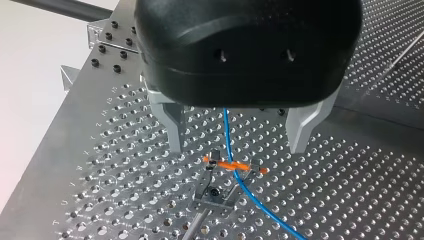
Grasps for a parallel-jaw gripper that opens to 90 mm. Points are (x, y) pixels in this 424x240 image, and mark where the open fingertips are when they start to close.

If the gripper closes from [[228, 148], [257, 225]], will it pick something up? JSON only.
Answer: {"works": true}

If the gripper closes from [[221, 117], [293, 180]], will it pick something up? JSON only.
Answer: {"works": false, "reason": "misses"}

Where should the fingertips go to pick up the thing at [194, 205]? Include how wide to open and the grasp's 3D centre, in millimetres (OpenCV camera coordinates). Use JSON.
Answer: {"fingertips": [[182, 148], [261, 221]], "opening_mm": 69, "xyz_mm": [3, 35, 197]}

